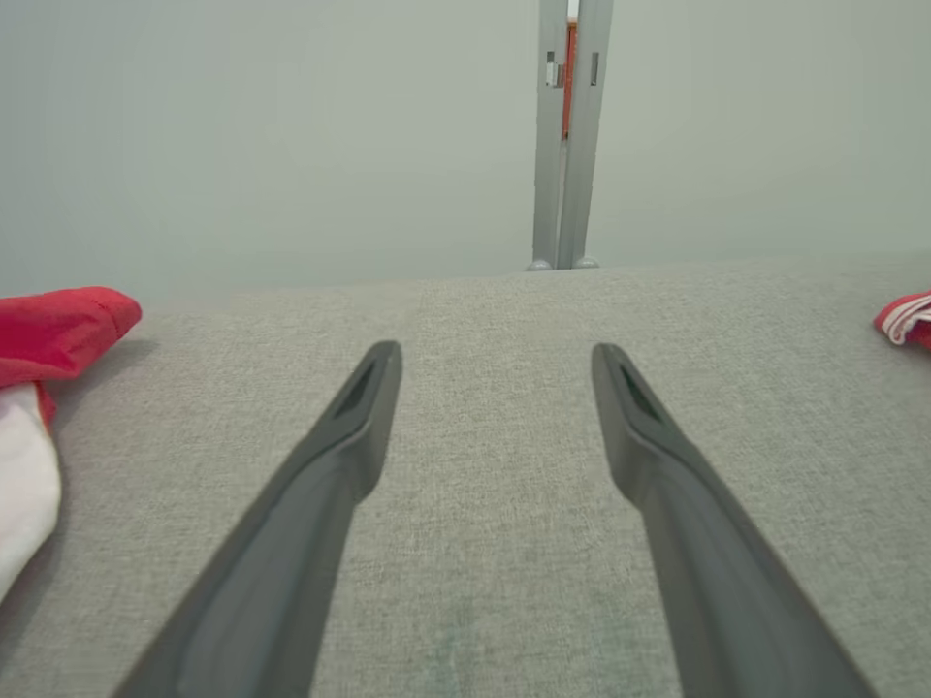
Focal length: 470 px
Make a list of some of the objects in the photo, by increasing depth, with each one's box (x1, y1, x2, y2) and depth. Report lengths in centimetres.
- metal post: [529, 0, 567, 270]; 54.2 cm
- metal post: [556, 0, 614, 270]; 57.2 cm

